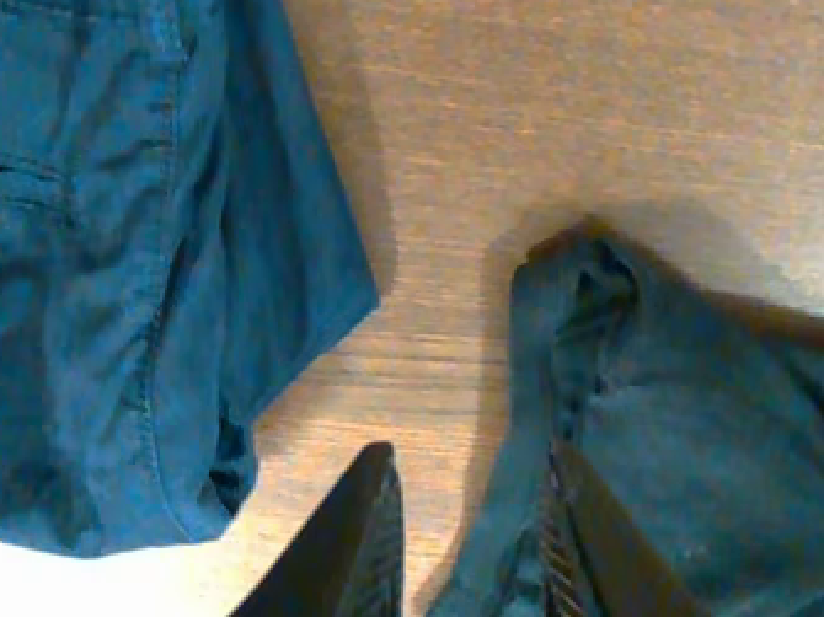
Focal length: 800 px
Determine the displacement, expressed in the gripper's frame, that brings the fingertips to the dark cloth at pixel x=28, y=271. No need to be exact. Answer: Left: 149mm, then down: 66mm, then forward: 156mm
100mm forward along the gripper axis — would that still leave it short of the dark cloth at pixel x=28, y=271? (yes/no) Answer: Yes
